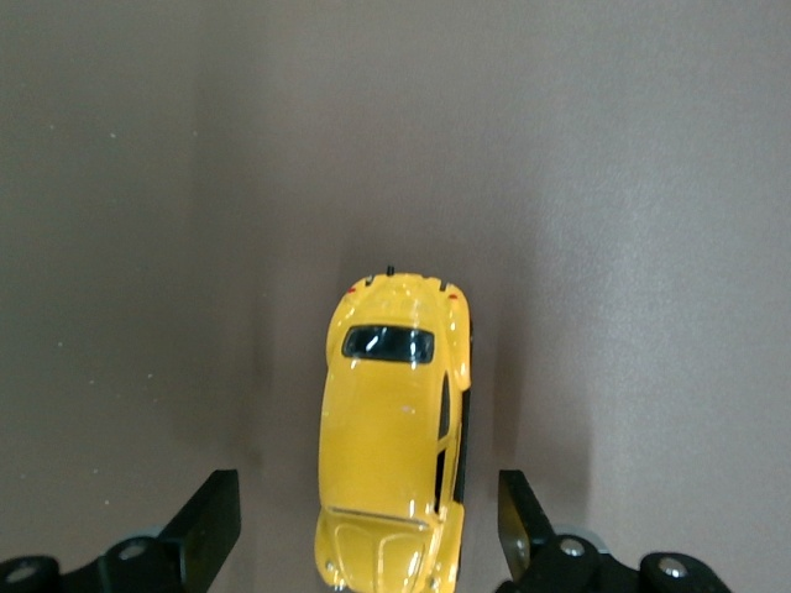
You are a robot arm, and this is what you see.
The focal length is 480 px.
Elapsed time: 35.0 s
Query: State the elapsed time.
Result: 35.0 s
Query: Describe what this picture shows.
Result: A yellow toy car sits on a plain grey-brown surface between the two black jaws of a gripper.
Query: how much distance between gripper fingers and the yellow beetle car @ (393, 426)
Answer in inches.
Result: The yellow beetle car @ (393, 426) is 1.8 in away.
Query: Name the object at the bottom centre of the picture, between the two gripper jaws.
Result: A yellow toy car
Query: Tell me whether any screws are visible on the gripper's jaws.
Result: Yes, screws are visible.
